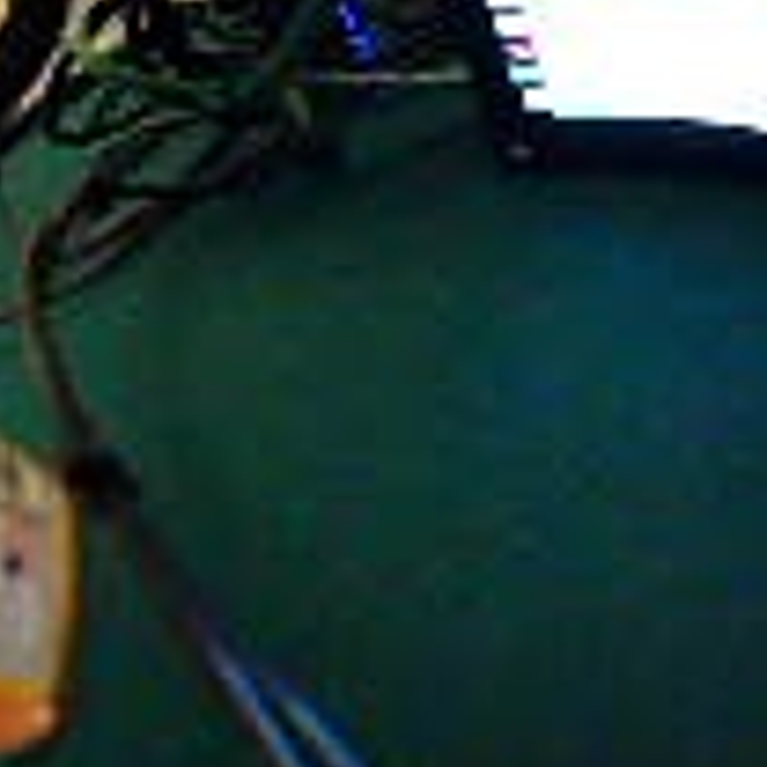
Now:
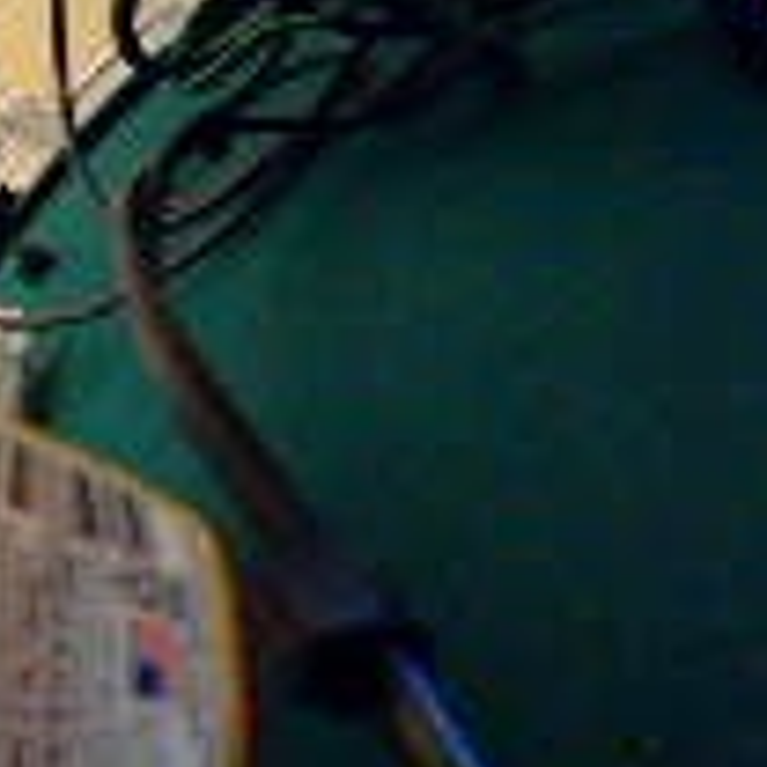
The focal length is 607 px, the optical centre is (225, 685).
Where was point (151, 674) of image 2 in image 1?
[15, 563]
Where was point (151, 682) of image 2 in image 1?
[14, 568]
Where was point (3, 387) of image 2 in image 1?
out of view
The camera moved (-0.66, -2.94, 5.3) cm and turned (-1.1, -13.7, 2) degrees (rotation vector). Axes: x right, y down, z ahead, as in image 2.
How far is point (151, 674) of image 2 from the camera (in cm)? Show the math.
Match in image 1: (15, 563)
Lens distortion: too large to triangulate
Depth by eye ≈ 9.4 cm
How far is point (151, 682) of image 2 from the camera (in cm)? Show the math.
Match in image 1: (14, 568)
Lens distortion: too large to triangulate
Depth by eye ≈ 9.4 cm
